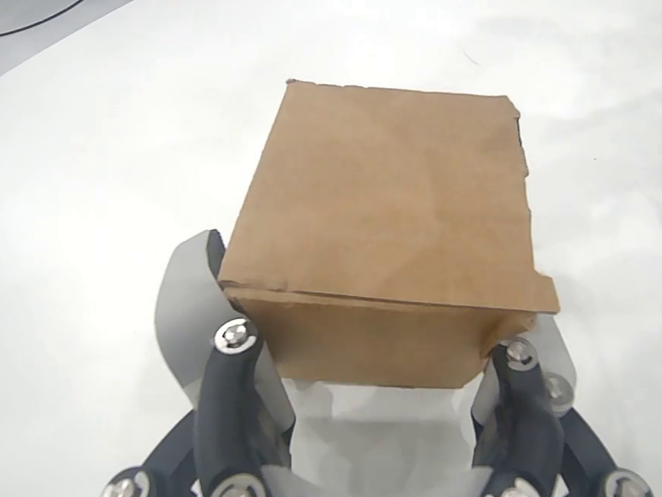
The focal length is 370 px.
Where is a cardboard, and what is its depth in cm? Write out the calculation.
Location: (379, 257)
Edge pixels: (234, 225), (531, 247)
Size in the image = √((531 - 234)² + (247 - 225)²) = 298 px
True size ≈ 7.7 cm
Depth = focal length · true size / size in the image = 370 · 7.7 / 298 = 9.6 cm
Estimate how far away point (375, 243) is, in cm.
9.3
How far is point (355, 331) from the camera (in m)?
0.097
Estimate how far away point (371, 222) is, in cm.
9.6
